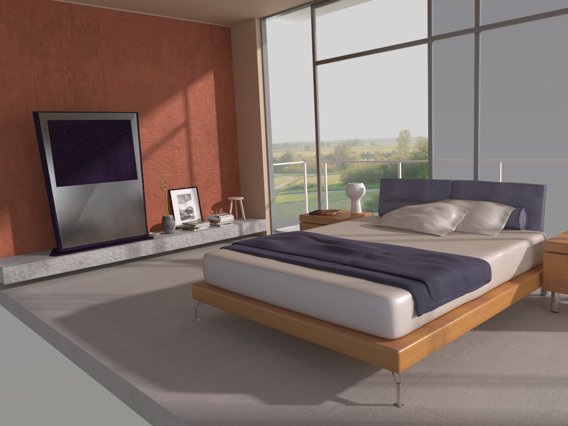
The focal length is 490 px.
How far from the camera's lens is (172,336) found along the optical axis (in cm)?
368

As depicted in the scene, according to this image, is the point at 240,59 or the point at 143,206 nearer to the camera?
the point at 143,206

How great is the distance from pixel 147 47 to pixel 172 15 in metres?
0.58

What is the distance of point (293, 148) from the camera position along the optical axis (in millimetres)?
24085

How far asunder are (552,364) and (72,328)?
3.46 metres

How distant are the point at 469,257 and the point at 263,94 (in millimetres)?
4630

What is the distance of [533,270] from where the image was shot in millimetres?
3861

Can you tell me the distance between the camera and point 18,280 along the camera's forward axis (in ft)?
16.7

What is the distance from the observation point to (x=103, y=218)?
19.0 feet

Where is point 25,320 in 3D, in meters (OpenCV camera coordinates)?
(-2.40, 1.00, 4.58)

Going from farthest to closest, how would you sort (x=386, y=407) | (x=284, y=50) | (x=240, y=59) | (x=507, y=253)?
(x=284, y=50) > (x=240, y=59) > (x=507, y=253) > (x=386, y=407)

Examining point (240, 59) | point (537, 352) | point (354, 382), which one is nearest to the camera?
point (354, 382)

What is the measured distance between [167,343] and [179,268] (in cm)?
222

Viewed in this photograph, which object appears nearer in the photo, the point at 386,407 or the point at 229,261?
the point at 386,407

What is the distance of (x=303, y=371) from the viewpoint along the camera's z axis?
3.02 metres

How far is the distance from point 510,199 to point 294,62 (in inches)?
807

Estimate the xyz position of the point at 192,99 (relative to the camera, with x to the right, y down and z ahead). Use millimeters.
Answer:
(-1303, -1628, 7025)

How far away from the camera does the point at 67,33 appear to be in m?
5.81

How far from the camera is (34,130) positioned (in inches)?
222

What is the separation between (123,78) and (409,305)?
5.06 m

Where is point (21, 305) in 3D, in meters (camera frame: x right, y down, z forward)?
(-2.46, 0.87, 4.63)

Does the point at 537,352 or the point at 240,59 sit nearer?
the point at 537,352

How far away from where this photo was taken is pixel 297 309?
313 cm
